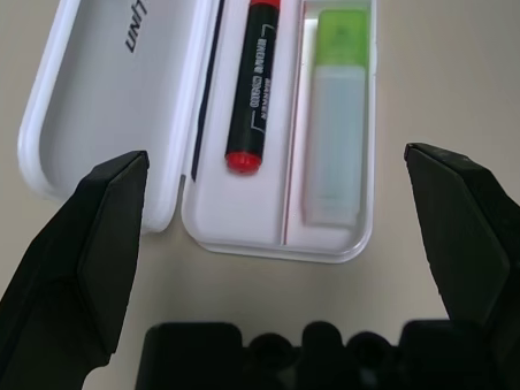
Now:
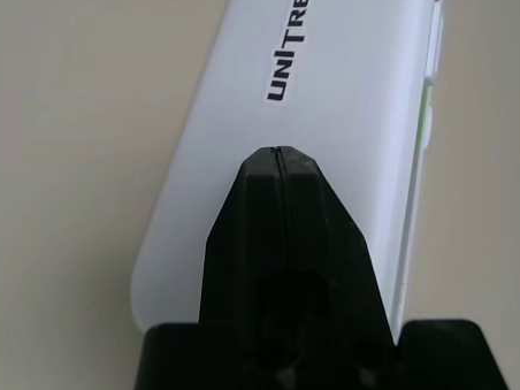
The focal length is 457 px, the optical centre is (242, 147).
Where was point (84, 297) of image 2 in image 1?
hidden
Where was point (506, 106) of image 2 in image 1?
[436, 32]
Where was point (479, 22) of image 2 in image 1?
out of view
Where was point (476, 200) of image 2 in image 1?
[420, 109]
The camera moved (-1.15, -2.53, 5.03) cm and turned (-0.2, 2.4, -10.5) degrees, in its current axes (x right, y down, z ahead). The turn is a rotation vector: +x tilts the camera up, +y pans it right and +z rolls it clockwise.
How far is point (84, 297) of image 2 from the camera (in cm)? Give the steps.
Same point in image 1: hidden, so can't triangulate
Depth ≈ 16.7 cm
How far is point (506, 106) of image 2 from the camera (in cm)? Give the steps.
Same point in image 1: (436, 32)
Lens distortion: small
With the camera's turn undone = (436, 32) rotated by (0.2, -2.4, 10.5) degrees = (431, 67)
Disparity in x = 431 − 506 = -75 px
Pixels from centre = 431 − 242 = 189 px
Depth = (focal length × move right − pixels from centre × move ahead) ÷ disparity = (457 × (-1.15) − 189 × 5.03) ÷ (-75) = (-525.55 − 950.67) ÷ (-75) = -1476.22 ÷ (-75) = 19.7 cm
